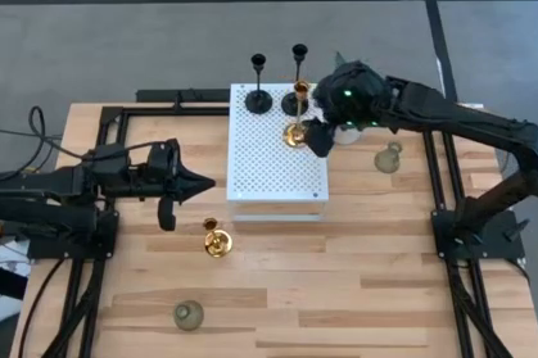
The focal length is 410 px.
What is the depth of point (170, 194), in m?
0.74
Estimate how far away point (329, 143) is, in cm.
79.4
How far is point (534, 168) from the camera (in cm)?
65.0
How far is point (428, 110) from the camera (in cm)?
65.9
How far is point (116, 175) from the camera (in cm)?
72.6
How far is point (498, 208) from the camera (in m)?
0.81
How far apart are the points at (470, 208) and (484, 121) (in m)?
0.30
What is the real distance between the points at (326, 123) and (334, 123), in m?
0.02
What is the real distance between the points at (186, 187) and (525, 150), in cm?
57.4
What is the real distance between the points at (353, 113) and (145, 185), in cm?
40.0
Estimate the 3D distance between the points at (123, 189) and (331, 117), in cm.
41.6
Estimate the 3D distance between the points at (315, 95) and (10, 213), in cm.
65.5
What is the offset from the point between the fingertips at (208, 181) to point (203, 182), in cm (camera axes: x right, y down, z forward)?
-0.8, 0.2, -0.9
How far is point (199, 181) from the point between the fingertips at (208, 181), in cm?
1.8
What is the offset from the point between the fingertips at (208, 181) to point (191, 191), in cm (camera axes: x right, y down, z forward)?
-3.2, 2.0, 0.2
